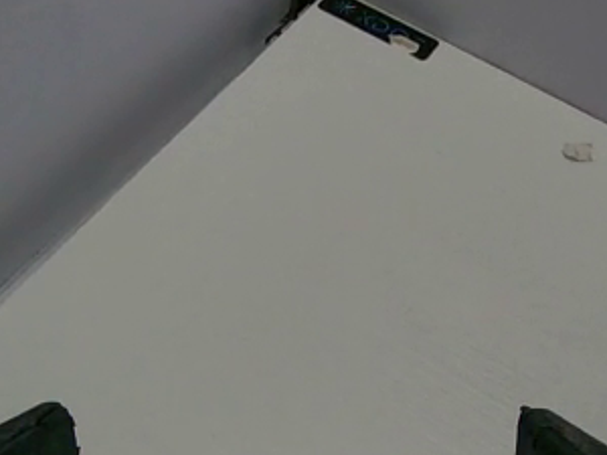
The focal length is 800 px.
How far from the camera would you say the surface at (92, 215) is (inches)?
22.5 inches.
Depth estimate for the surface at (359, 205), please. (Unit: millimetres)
597 millimetres.
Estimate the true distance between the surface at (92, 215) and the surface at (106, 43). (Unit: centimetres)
11.7 centimetres.
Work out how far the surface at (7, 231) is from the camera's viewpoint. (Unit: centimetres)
53.9 centimetres.
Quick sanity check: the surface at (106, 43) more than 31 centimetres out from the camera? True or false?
True.
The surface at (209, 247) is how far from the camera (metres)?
0.554 metres.
